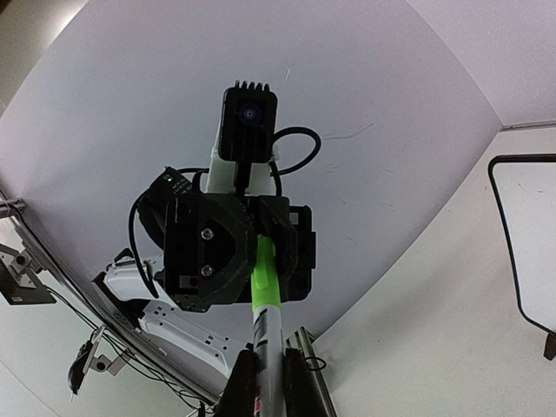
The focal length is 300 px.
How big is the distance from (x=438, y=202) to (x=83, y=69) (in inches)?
35.46

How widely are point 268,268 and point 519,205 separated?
24.7 centimetres

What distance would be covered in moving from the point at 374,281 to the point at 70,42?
944 mm

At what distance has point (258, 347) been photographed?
0.091 m

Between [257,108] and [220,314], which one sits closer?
[257,108]

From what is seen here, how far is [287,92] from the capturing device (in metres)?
0.597

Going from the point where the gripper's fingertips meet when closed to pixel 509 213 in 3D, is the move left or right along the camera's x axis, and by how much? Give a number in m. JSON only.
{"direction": "right", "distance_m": 0.230}

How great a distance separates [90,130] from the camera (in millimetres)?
579

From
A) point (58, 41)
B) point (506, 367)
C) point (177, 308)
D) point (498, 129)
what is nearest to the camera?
point (506, 367)

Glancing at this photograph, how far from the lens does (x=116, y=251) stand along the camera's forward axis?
2.045 feet

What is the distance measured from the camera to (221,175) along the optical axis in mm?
207

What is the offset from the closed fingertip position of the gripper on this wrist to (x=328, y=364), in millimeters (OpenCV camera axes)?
(111, 256, 438)

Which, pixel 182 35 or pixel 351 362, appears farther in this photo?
pixel 182 35

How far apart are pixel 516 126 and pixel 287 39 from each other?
0.613m

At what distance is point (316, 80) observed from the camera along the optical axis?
1.959 feet

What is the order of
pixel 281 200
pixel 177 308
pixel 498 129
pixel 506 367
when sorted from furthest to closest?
pixel 498 129 → pixel 177 308 → pixel 506 367 → pixel 281 200

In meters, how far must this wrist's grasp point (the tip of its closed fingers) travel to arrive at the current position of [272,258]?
0.045

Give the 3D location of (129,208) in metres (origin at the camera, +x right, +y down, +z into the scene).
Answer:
(-0.313, -0.003, 0.612)

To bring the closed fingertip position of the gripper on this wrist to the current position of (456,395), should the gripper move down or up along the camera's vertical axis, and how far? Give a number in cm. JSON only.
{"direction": "down", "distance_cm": 18.3}

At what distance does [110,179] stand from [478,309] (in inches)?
29.04

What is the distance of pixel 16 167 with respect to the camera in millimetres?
577

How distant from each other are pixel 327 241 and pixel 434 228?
24.5 cm

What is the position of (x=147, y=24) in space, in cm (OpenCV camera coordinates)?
(-28.1, -41.7, 54.9)

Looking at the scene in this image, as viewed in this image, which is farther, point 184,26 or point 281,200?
point 184,26

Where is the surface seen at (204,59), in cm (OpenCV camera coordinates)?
(-14.3, -31.9, 57.4)

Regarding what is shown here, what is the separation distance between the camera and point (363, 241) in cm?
64.7

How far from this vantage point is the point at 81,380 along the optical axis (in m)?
0.489
